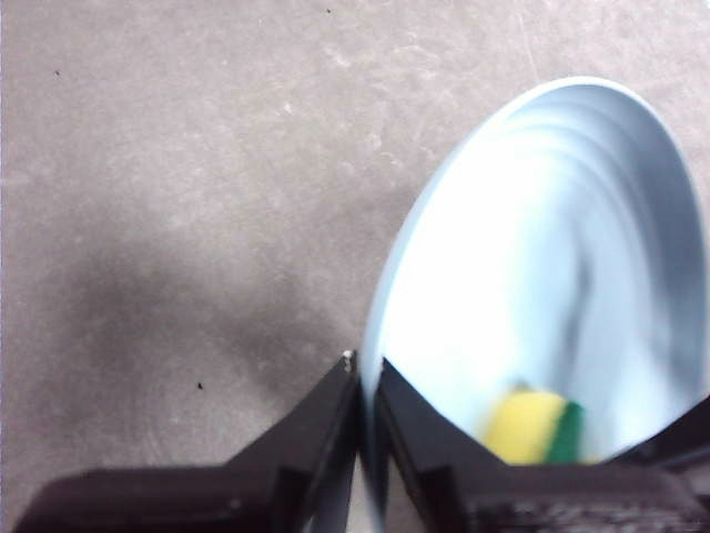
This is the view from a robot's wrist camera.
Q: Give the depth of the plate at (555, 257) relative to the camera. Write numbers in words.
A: One hundred eighty-nine millimetres.
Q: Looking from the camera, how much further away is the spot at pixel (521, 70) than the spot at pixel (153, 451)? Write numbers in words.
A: Two hundred thirty-five millimetres.
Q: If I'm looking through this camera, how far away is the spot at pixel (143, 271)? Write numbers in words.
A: Two hundred ninety-eight millimetres.
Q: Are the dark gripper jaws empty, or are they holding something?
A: Holding something
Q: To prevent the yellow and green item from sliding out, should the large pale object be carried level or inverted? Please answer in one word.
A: Level
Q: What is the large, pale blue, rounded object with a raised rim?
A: A shallow bowl or plate
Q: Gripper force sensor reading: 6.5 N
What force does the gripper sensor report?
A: The gripper sensor reports a force of 6.5 N.
